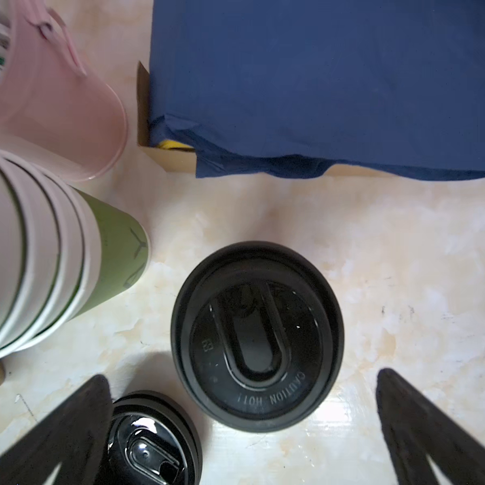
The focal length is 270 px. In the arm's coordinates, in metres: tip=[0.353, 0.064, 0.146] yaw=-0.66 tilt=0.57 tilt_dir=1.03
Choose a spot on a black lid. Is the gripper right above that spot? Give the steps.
Black lid: pixel (257, 319)
Spot straight below the gripper: (250, 357)
Gap right in the picture: about 0.004 m
Gap up in the picture: about 0.017 m
Picture right, in the arm's axes = (cos(yaw), sin(yaw)) = (cos(-0.66), sin(-0.66)) = (0.790, -0.613)
Picture up, in the arm's axes = (-sin(yaw), cos(yaw)) = (0.613, 0.790)
Move = gap right * picture right + gap up * picture up = 0.004 * (0.790, -0.613) + 0.017 * (0.613, 0.790) = (0.014, 0.011) m
New position = tip + move = (0.353, 0.064) + (0.014, 0.011) = (0.367, 0.075) m
Length of the move = sqrt(0.014^2 + 0.011^2) = 0.018 m
Lined up (within 0.02 m)? 0.018 < 0.02, so yes
